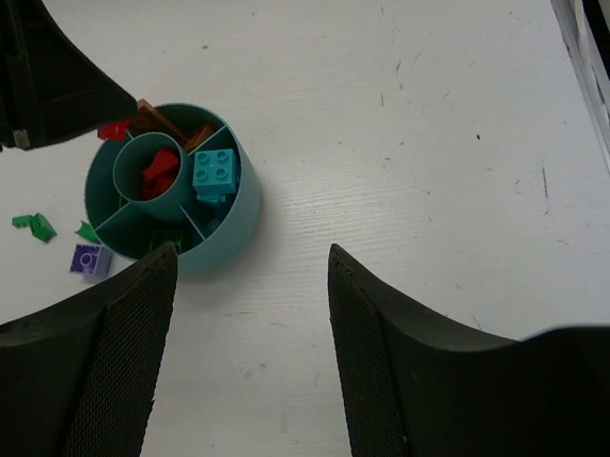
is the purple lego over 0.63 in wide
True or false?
true
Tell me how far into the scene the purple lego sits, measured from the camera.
~17.2 in
